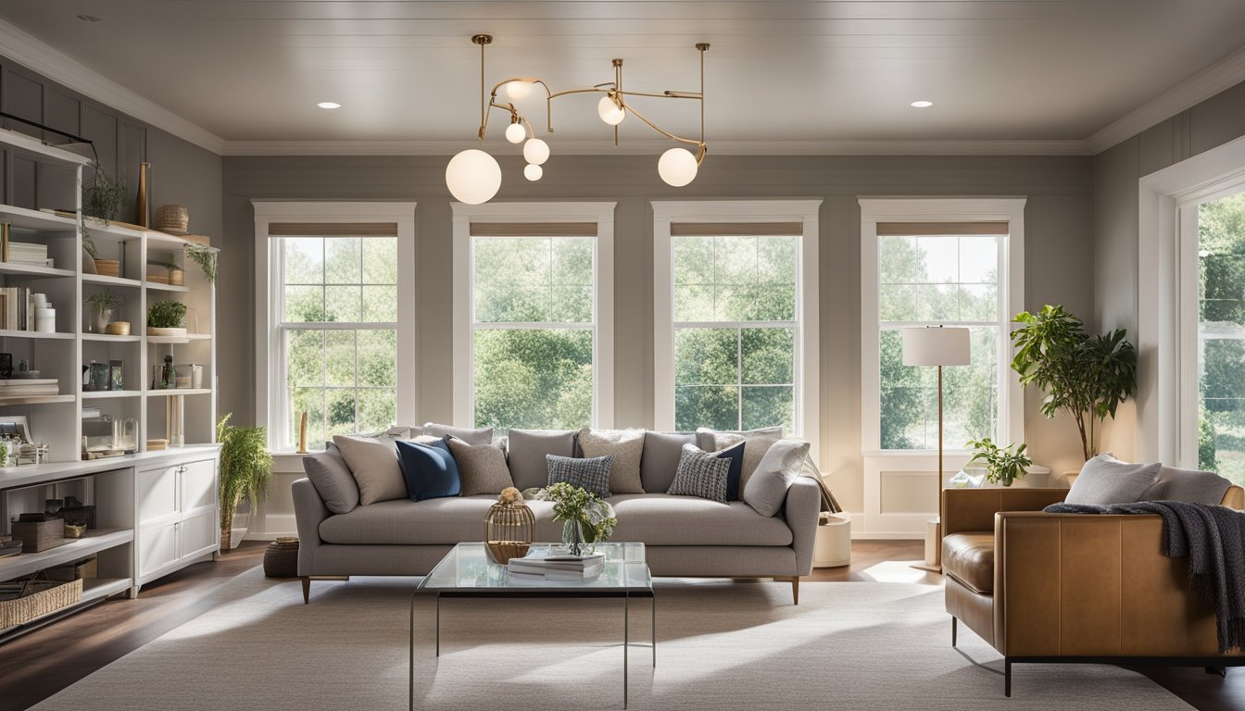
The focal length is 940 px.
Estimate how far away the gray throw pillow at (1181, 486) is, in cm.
381.4
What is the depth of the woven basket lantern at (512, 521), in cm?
410.2
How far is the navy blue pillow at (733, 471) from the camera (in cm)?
544.1
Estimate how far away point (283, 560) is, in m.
5.555
